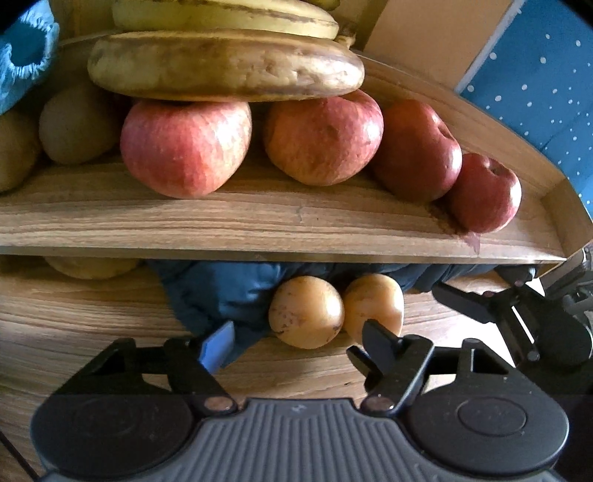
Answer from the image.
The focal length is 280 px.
Operator: Find the depth of pixel x=197, y=195. Roughly is fine.
Robot: Close to 13 centimeters.
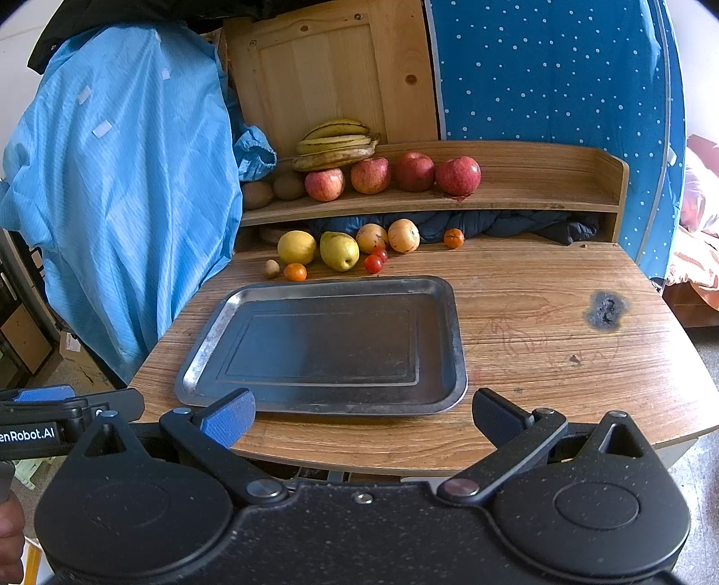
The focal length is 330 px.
Operator: Find the depth of pixel x=251, y=32. Roughly is fine.
Robot: Close to 43 centimeters.
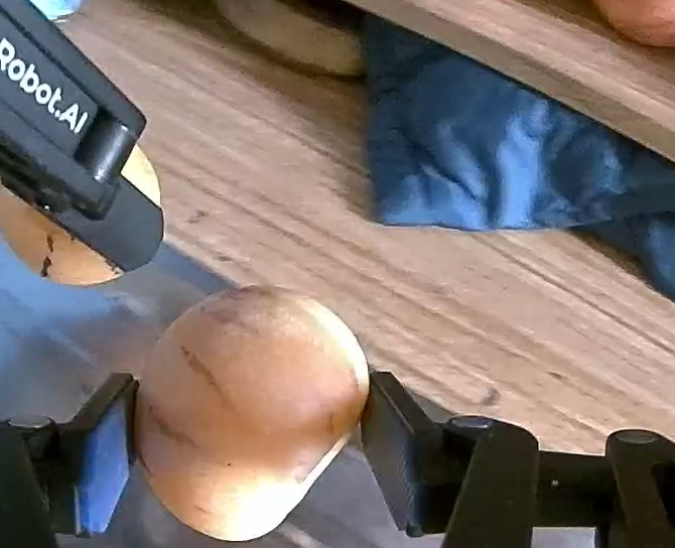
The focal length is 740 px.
Operator: Find the depth of pixel x=102, y=354. Roughly is fine.
Robot: Close to 24 centimeters.
